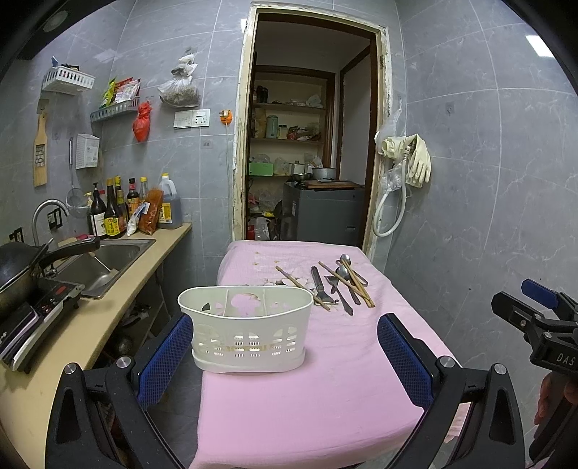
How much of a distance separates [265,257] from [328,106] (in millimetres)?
1968

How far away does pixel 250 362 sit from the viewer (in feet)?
0.977

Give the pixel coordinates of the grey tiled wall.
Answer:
(487,162)

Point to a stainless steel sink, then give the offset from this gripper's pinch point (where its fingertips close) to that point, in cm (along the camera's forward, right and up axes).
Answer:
[97, 263], offset (53.6, -76.6, -1.4)

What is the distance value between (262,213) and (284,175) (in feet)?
1.476

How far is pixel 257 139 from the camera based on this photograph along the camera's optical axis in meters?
2.015

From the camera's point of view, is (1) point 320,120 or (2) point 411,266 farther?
(1) point 320,120

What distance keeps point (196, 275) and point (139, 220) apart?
426 millimetres

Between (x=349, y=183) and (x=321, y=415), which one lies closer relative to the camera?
(x=321, y=415)

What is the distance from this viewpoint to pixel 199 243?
104.8cm

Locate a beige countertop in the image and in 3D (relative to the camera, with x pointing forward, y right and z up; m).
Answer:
(108, 310), at (0.378, -0.406, -0.135)

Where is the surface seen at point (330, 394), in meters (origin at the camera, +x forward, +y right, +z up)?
(0.282, 0.067, -0.216)

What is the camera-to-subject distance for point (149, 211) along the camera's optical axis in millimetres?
822

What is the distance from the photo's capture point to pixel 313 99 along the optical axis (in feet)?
6.186

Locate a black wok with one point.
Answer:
[14, 270]

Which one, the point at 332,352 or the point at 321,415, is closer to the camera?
the point at 321,415

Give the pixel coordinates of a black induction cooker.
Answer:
[43,303]

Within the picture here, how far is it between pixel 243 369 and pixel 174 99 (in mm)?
1000

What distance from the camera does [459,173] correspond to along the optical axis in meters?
0.622

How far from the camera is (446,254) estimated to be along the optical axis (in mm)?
732

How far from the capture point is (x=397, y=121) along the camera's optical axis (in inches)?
34.01

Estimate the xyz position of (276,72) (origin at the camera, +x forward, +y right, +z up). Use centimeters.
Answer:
(170.5, -8.8, 181.1)
